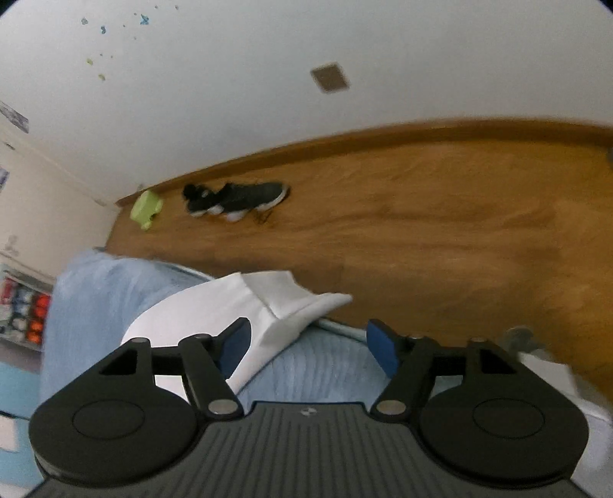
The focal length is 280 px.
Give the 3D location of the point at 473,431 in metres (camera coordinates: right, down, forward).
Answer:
(0.034, 0.035, 0.044)

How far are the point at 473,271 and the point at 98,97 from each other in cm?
154.5

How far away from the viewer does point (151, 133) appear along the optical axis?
3.624 feet

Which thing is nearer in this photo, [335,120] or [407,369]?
[407,369]

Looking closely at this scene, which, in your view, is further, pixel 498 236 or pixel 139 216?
pixel 139 216

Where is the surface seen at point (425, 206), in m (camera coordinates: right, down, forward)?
(0.339, -0.157, 0.773)

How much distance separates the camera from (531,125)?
1.958 feet

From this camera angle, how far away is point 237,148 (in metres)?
1.16

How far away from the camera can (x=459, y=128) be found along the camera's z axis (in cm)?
73.9

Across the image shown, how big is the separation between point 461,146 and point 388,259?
444 millimetres

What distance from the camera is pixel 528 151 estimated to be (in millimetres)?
636

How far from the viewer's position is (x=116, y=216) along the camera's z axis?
6.928 feet

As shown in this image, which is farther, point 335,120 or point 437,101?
point 335,120

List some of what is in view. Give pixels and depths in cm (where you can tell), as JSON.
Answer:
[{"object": "white sleeve", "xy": [268, 310]}, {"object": "wooden floor", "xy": [441, 230], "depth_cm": 72.3}]

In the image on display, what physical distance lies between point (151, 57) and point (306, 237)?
33.60 inches

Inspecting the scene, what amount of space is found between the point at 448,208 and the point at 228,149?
928 mm

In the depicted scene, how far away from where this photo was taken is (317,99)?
831 mm

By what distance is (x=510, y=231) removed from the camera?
2.011ft
